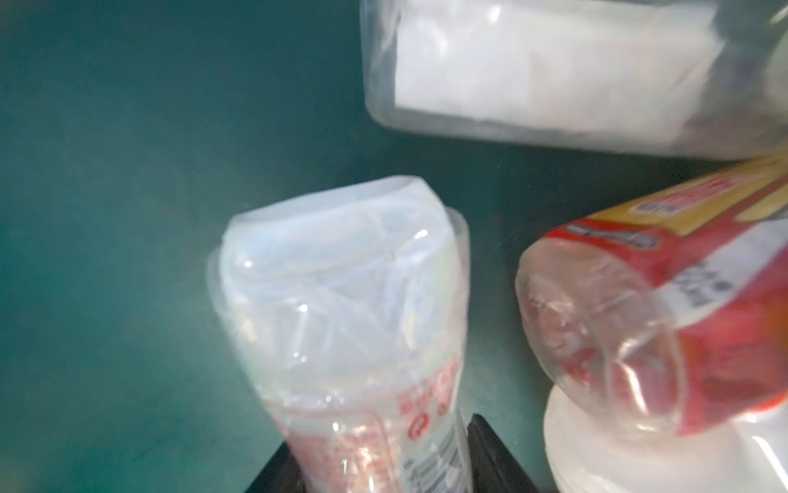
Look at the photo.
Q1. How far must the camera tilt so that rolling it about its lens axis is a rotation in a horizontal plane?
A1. 10°

